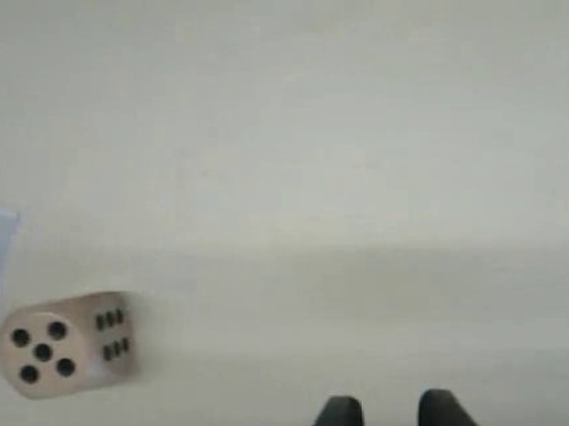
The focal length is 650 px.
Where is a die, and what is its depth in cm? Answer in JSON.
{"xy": [67, 346], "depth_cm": 19.4}
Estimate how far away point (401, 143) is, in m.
0.211
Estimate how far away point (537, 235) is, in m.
0.211
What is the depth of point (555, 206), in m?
0.210
